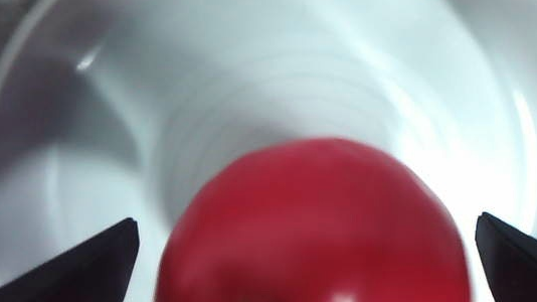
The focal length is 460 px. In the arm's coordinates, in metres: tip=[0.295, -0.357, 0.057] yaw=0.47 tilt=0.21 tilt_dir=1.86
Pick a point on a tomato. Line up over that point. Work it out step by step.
Tomato: pixel (312, 254)
Where the gripper would land: (312, 228)
Error right in the picture ≈ -0.002 m
Error up in the picture ≈ 0.008 m, after correcting for the viewing angle (in raw pixels, the point is below the landing spot)
Picture right, in the arm's axes = (cos(yaw), sin(yaw)) = (cos(0.47), sin(0.47)) = (0.892, 0.453)
Picture up, in the arm's axes = (-sin(yaw), cos(yaw)) = (-0.453, 0.892)
Move = error right · picture right + error up · picture up = -0.002 · (0.892, 0.453) + 0.008 · (-0.453, 0.892) = (-0.005, 0.006) m
Goal = tip + move = (0.295, -0.357) + (-0.005, 0.006) = (0.290, -0.351) m
Distance to move = √((-0.005)² + 0.006²) = 0.008 m
Lined up before moving (within 0.02 m)? 0.008 < 0.02, so yes
